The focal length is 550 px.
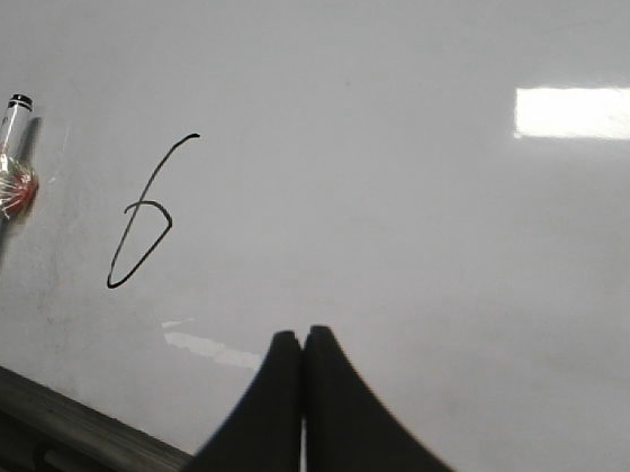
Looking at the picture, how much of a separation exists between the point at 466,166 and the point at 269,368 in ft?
0.610

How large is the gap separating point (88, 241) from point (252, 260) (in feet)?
0.425

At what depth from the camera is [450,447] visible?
0.747 ft

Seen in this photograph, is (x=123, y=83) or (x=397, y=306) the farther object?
(x=123, y=83)

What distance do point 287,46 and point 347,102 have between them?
0.062m

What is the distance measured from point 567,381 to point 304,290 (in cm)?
12.1

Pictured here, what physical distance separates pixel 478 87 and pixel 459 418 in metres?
0.151

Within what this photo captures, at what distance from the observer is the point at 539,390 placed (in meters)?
0.218

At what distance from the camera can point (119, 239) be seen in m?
0.343

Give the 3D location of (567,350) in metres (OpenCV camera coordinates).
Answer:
(0.097, 0.044, 0.217)

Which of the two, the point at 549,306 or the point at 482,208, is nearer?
the point at 549,306

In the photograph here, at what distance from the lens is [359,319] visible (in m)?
0.258

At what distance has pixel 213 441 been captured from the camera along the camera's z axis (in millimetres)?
75

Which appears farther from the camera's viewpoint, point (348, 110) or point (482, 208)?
point (348, 110)

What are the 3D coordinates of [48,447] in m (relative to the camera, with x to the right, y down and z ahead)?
(-0.155, 0.123, 0.324)

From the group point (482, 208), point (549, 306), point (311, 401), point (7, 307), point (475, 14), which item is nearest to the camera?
point (311, 401)

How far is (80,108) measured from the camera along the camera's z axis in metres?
0.401

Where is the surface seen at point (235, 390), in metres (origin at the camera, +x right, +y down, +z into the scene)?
(-0.040, 0.077, 0.277)

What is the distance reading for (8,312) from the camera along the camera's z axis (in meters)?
0.370

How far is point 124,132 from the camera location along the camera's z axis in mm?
371

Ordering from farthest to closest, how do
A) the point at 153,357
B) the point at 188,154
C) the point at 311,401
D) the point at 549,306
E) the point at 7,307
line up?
the point at 7,307 → the point at 188,154 → the point at 153,357 → the point at 549,306 → the point at 311,401

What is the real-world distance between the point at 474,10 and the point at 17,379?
13.46 inches

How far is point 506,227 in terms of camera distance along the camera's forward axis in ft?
0.786
